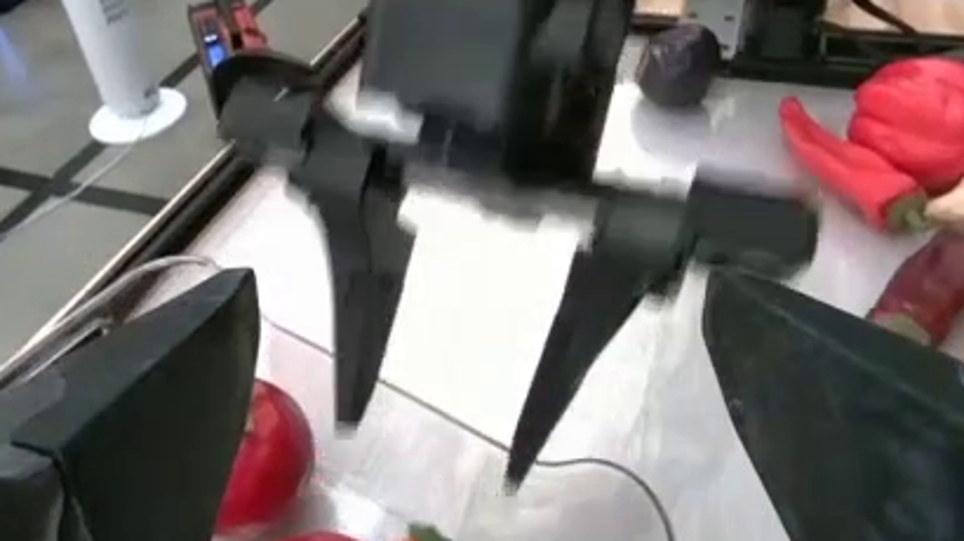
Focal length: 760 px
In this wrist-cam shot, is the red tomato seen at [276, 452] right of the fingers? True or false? false
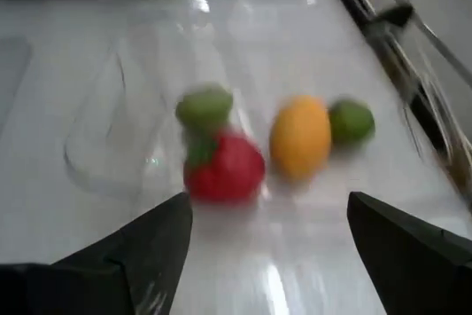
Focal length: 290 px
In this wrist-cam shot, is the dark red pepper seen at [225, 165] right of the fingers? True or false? false
